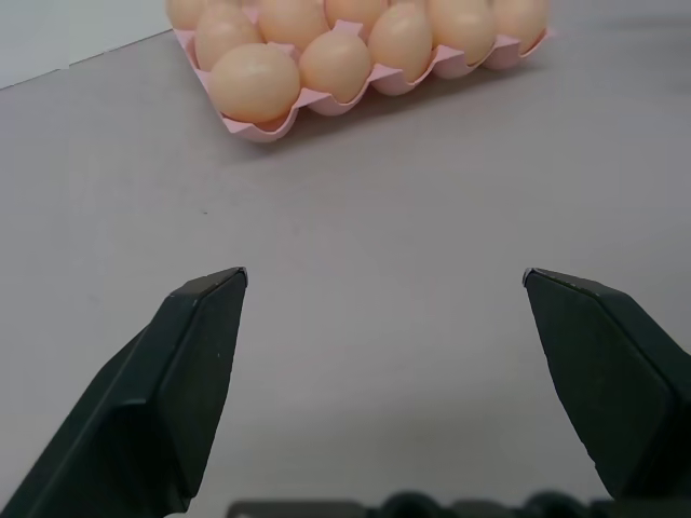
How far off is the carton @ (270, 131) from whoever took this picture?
23.3 cm
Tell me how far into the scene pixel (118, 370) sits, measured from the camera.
6.2 cm
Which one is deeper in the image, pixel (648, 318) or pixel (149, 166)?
Pixel (149, 166)
